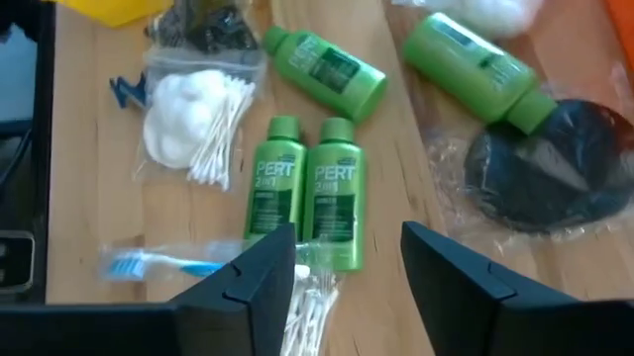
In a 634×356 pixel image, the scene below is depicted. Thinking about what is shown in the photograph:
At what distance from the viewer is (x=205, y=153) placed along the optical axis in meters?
0.231

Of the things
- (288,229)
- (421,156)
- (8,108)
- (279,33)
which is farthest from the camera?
(8,108)

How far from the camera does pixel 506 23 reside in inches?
7.93

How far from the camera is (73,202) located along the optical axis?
0.264m

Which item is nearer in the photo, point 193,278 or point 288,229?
point 288,229

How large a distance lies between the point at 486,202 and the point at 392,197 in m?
0.056

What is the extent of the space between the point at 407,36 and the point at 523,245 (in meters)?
0.162

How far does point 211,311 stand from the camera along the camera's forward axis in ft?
0.144

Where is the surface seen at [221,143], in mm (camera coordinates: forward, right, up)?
(234, -74, 25)

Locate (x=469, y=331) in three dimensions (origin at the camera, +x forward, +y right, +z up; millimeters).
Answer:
(67, 31, -33)

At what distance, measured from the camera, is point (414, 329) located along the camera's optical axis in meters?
0.189

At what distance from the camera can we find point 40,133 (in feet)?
0.949

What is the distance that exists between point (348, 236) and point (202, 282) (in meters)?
0.132

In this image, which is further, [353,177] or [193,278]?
[193,278]

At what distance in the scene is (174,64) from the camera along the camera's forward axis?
243 millimetres

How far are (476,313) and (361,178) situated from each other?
14.3cm

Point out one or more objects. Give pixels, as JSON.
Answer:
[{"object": "clear bag", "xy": [545, 162]}]

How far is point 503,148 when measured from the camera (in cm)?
19.0
